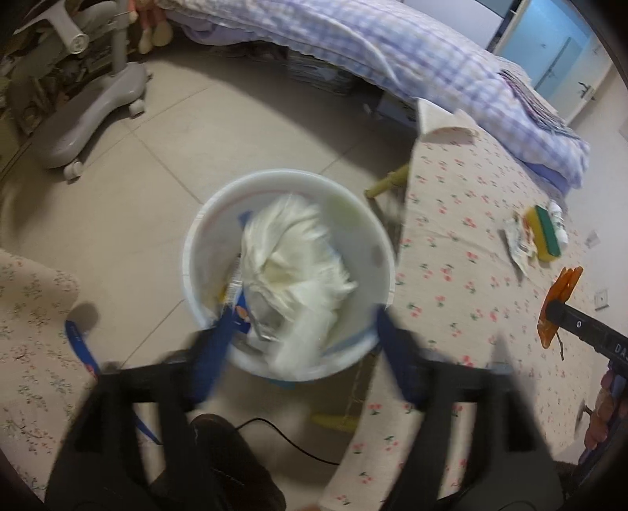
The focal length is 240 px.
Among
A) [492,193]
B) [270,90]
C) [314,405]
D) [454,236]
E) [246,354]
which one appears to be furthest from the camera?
[270,90]

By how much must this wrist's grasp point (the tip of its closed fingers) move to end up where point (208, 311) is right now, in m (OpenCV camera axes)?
(-0.076, 0.016, 0.047)

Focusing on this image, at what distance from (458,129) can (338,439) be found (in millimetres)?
637

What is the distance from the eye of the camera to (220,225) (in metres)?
0.226

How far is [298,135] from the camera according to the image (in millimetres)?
675

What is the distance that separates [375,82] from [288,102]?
13.87 inches

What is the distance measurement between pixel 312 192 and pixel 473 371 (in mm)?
214

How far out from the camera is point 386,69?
1.388 ft

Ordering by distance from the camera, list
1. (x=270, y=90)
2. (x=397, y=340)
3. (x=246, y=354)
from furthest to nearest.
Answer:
(x=270, y=90) > (x=246, y=354) > (x=397, y=340)

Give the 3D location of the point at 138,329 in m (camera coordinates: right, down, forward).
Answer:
(-0.349, 0.172, 0.399)

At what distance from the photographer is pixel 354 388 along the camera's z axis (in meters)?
0.416

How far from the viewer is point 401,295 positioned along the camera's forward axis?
0.641ft

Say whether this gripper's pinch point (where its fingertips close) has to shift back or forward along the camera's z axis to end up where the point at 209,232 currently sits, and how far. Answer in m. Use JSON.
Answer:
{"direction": "forward", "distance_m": 0.078}

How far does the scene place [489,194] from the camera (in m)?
0.262

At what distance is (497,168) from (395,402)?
0.394m

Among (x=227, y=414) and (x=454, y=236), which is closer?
(x=454, y=236)

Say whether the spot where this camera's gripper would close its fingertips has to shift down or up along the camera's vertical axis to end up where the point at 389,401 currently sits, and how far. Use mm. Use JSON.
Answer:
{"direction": "down", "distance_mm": 89}

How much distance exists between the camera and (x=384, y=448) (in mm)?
137

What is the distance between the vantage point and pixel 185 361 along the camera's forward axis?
0.069 m

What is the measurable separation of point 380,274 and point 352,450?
16.2 centimetres

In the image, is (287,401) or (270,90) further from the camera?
(270,90)

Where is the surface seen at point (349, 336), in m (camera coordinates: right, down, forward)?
(0.042, 0.083, 0.214)

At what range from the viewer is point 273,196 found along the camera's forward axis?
24.8 cm

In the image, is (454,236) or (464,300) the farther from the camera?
(454,236)

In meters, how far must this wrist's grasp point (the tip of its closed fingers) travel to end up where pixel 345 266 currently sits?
0.164

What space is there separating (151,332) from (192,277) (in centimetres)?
36.1

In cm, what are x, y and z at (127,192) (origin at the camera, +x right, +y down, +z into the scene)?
(-47.5, -14.8, 50.9)
